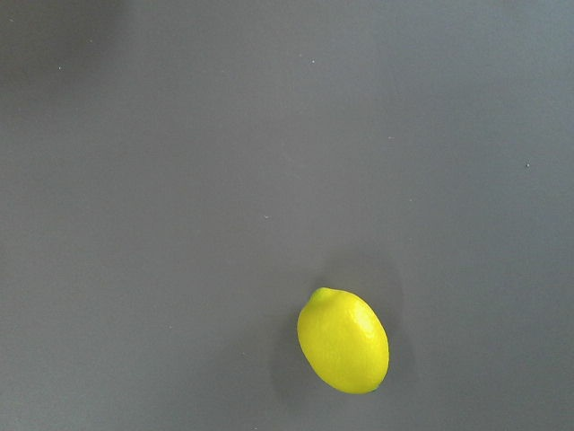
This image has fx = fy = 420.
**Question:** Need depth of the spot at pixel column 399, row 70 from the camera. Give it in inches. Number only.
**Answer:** 14.1

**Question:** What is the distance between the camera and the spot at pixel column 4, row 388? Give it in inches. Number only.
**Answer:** 13.2

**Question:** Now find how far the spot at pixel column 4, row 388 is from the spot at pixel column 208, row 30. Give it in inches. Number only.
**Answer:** 13.1

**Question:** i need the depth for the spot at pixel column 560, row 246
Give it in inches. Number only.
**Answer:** 15.5

